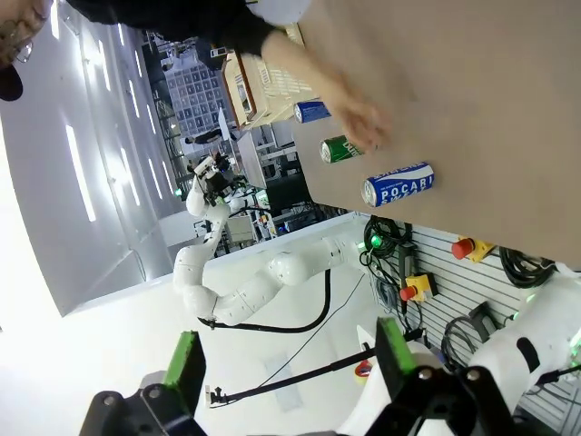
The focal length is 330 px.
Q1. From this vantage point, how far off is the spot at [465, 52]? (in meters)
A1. 0.394 meters

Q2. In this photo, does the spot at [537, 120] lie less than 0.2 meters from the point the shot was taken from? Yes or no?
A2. no

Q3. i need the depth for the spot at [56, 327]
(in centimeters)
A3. 152.5 centimeters

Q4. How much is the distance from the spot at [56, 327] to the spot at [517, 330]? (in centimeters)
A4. 205.6 centimeters

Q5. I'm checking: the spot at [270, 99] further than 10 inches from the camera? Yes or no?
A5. yes

